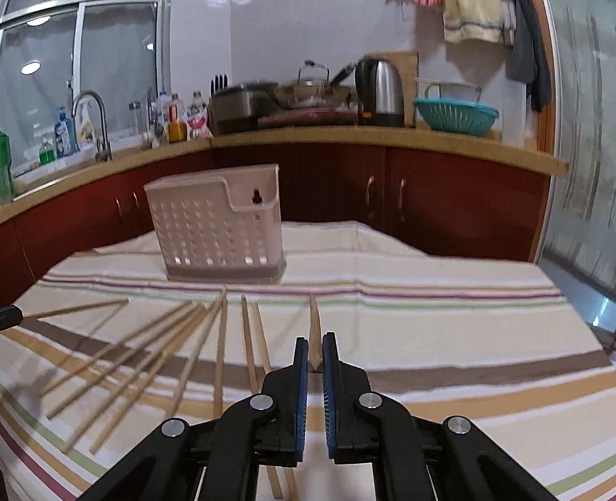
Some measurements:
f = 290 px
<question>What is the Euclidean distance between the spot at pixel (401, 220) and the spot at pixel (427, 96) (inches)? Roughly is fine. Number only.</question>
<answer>20</answer>
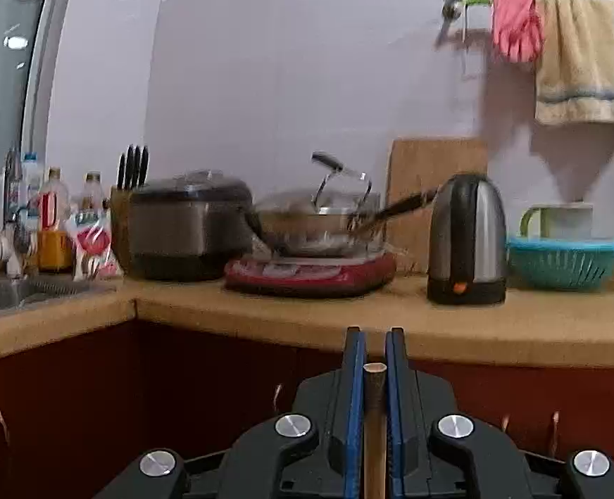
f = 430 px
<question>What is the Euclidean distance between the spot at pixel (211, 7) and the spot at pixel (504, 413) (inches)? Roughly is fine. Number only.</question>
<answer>60</answer>
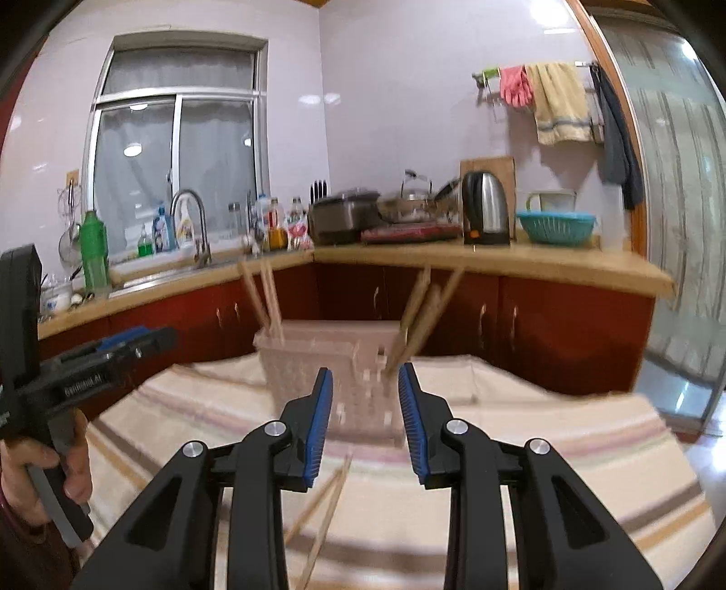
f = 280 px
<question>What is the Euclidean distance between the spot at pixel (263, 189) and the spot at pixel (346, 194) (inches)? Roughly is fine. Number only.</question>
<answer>28</answer>
